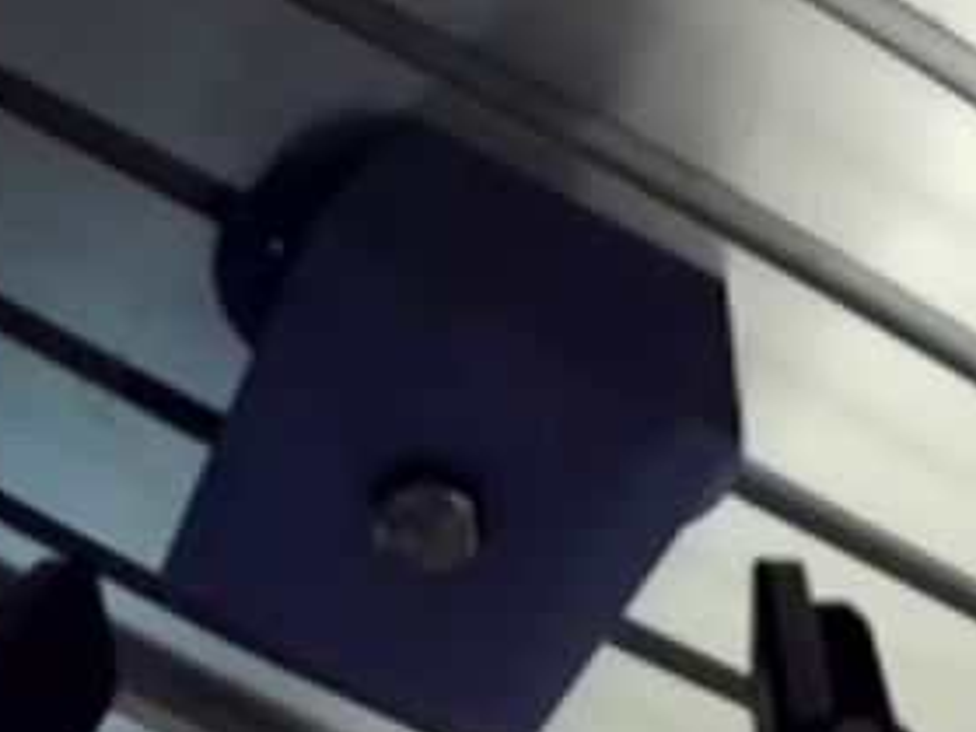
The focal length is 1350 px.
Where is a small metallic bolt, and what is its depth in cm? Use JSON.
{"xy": [425, 509], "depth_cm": 21.4}
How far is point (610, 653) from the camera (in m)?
0.319
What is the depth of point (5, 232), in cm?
27.0
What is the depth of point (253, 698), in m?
0.329
